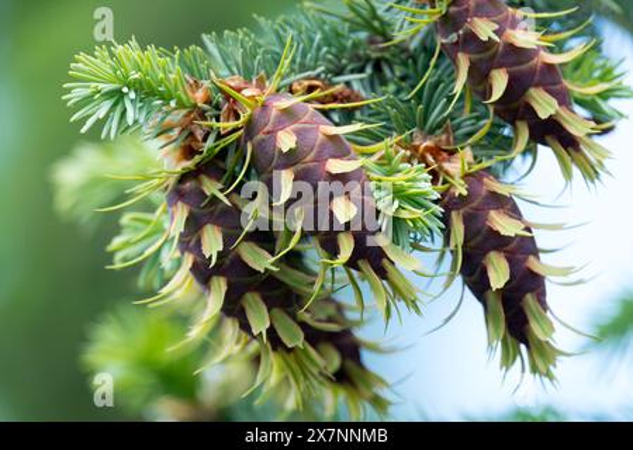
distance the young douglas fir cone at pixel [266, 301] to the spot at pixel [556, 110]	7.6 cm
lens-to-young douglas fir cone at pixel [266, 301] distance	31.1 cm
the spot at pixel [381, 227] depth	29.1 cm
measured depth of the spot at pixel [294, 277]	31.1 cm
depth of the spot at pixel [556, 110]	30.7 cm
